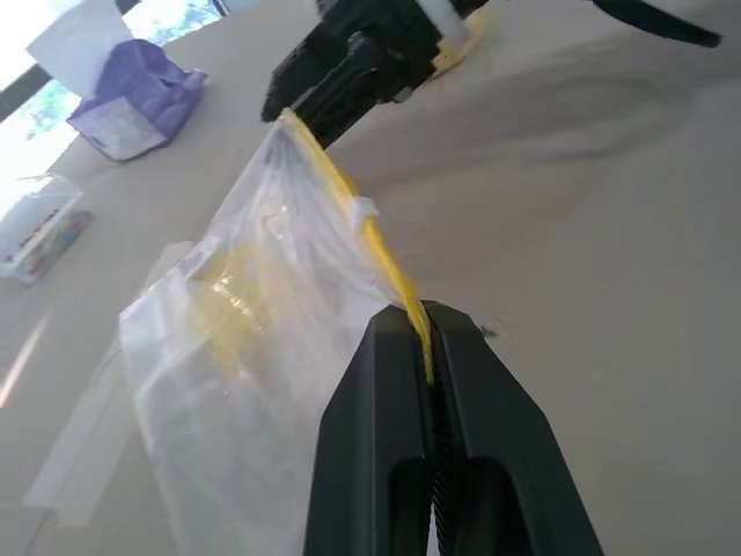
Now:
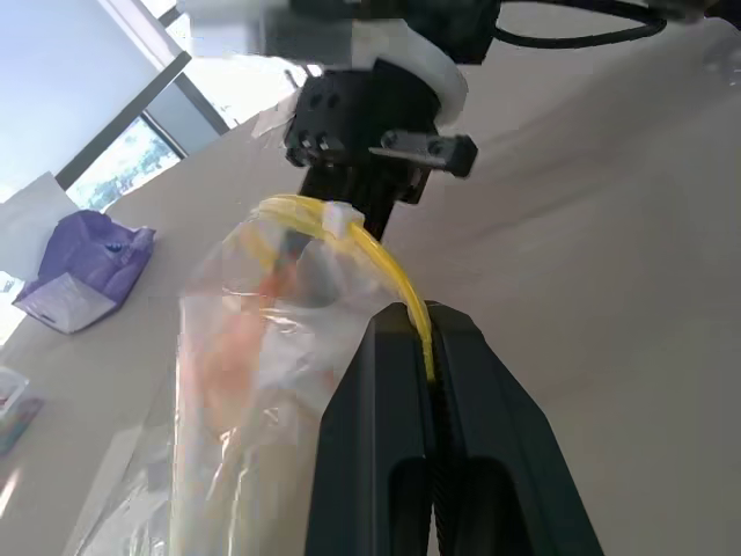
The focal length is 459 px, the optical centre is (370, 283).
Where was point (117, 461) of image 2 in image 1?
[167, 266]
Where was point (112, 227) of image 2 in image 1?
[167, 63]
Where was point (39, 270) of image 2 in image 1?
[96, 90]
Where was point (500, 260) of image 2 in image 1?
[560, 127]
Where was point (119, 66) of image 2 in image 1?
out of view
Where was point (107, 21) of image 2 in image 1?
out of view
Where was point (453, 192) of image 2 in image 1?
[524, 64]
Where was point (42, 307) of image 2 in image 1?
[94, 129]
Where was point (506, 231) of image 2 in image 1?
[571, 103]
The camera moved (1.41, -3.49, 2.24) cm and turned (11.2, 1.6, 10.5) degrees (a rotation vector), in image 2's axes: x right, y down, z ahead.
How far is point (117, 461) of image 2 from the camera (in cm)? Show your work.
Match in image 1: (167, 266)
Lens distortion: small
With the camera's turn undone = (167, 266) rotated by (-11.2, -1.6, -10.5) degrees = (156, 396)
Disparity in y = 396 − 461 = -65 px
Pixels from centre = 396 − 283 = 113 px
Depth = (focal length × move down − pixels from centre × move ahead) / disparity = (459 × (-3.49) − 113 × 2.24) / (-65) = (-1601.91 − 253.12) / (-65) = -1855.03 / (-65) = 28.5 cm
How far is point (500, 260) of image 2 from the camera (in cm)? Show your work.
Match in image 1: (560, 127)
Lens distortion: small
With the camera's turn undone = (560, 127) rotated by (-11.2, -1.6, -10.5) degrees = (514, 194)
Disparity in y = 194 − 260 = -66 px
Pixels from centre = 194 − 283 = -89 px
Depth = (focal length × move down − pixels from centre × move ahead) / disparity = (459 × (-3.49) − (-89) × 2.24) / (-66) = (-1601.91 − (-199.36)) / (-66) = -1402.55 / (-66) = 21.3 cm
